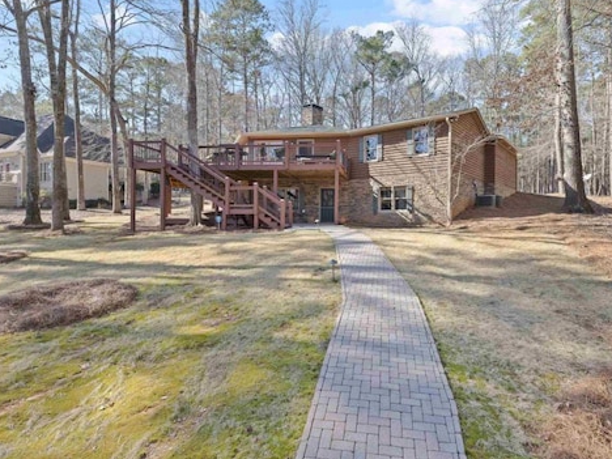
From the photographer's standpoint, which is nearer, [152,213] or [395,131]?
[395,131]

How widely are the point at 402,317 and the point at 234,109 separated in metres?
33.6

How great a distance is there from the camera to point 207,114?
33.4 m

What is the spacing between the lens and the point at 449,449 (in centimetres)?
256

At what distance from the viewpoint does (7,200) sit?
25.2 m

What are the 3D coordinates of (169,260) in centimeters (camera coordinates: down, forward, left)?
(68, 865, 298)

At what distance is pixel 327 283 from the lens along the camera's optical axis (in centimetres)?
656

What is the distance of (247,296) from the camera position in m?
5.97

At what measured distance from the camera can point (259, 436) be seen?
2832 millimetres

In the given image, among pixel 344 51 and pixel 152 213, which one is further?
pixel 344 51

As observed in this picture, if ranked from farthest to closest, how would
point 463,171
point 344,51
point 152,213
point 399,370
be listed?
point 344,51
point 152,213
point 463,171
point 399,370

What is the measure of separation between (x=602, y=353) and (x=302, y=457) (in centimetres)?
350

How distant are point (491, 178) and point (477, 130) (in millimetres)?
2705

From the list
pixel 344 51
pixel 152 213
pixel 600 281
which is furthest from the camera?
pixel 344 51

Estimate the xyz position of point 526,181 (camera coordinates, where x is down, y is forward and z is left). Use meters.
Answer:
(-6.19, 45.49, -28.13)

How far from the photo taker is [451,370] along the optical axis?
3639mm

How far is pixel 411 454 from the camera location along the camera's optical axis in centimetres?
252

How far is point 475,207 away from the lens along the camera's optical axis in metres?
17.6

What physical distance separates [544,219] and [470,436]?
1194 centimetres

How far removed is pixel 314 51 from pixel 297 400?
33.9 metres

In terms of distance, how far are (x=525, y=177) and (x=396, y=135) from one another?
34358mm

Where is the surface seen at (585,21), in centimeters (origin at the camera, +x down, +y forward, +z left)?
(-688, 1150, -922)

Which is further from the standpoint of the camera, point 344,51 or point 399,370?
point 344,51
